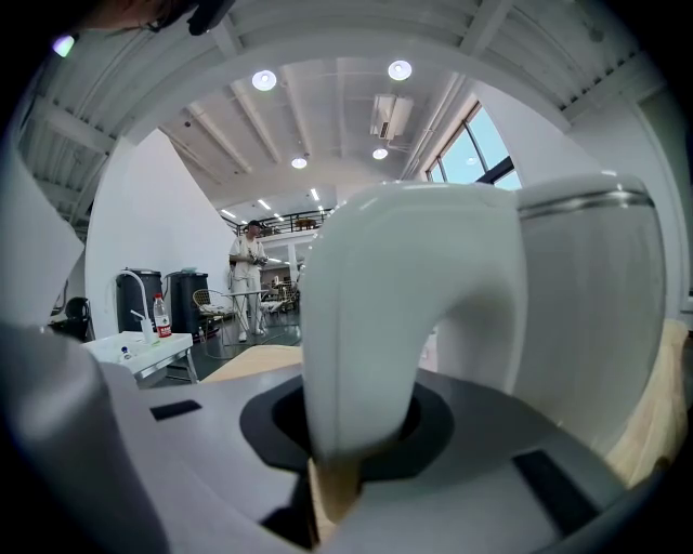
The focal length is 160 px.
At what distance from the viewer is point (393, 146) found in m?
4.69

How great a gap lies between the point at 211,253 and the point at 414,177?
7.08 m

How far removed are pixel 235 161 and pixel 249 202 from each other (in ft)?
6.55

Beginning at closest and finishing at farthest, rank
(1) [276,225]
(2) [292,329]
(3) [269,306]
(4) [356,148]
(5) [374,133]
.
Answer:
(3) [269,306], (2) [292,329], (5) [374,133], (4) [356,148], (1) [276,225]

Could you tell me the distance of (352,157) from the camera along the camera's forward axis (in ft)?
19.09

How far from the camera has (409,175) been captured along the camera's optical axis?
18.751ft

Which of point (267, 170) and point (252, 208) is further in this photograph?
point (252, 208)

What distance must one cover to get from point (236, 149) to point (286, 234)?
12.929 ft

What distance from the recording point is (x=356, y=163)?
589.1 centimetres

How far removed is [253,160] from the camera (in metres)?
5.34

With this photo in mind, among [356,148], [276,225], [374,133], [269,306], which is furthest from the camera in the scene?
[276,225]

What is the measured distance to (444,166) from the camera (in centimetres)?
407.2

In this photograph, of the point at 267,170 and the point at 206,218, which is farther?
the point at 267,170

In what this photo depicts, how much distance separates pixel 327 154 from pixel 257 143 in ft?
9.12

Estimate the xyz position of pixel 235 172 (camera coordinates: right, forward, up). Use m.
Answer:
(-4.889, 5.519, 4.495)

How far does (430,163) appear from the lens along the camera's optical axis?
15.090 feet

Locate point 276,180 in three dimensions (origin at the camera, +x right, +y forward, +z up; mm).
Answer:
(-3033, 5967, 4058)

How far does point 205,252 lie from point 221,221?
3.584 ft

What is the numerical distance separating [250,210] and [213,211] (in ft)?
15.45

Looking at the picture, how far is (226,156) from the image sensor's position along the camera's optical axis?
456.1 cm

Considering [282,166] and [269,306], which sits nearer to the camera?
[269,306]

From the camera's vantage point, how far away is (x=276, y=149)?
5.18 metres

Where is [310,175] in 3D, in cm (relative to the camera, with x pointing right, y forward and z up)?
(-157.7, 597.1, 411.9)
